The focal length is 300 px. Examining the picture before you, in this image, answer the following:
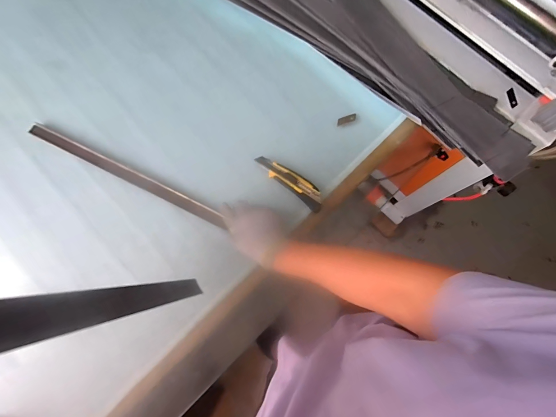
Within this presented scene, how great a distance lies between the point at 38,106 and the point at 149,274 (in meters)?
0.47

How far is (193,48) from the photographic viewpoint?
70.1cm

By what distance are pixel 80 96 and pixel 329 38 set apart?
0.57 m

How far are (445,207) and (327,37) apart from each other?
1136mm

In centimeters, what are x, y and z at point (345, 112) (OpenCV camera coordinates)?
(14.8, -20.7, 65.1)

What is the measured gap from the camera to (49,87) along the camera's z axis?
69.1 centimetres

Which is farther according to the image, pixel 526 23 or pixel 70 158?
pixel 70 158

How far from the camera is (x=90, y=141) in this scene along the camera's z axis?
0.64m

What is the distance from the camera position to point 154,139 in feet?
2.11

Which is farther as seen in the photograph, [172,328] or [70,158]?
[70,158]

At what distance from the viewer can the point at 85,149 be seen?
0.63 metres

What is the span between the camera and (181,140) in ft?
2.11

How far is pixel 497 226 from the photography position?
1541 millimetres

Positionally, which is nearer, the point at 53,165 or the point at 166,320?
the point at 166,320

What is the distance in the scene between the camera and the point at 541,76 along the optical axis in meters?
0.55

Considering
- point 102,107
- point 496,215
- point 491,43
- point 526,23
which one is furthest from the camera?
point 496,215

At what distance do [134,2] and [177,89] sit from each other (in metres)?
0.27

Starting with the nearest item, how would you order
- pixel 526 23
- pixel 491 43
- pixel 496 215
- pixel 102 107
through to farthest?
pixel 526 23 < pixel 491 43 < pixel 102 107 < pixel 496 215

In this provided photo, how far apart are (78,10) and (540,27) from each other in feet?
3.21

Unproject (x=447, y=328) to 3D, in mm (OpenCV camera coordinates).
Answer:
(158, 112, 274)

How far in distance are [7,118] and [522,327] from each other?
3.097 feet

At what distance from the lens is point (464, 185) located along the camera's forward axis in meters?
1.04

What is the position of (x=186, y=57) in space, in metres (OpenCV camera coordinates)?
(-0.210, -0.347, 0.696)
